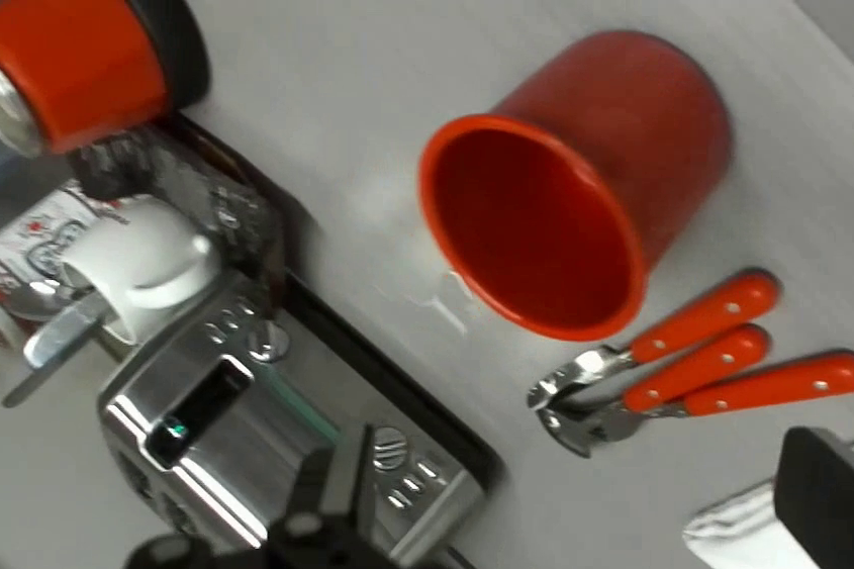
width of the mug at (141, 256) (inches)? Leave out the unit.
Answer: 3.4
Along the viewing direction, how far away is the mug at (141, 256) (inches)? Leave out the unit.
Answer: 22.6
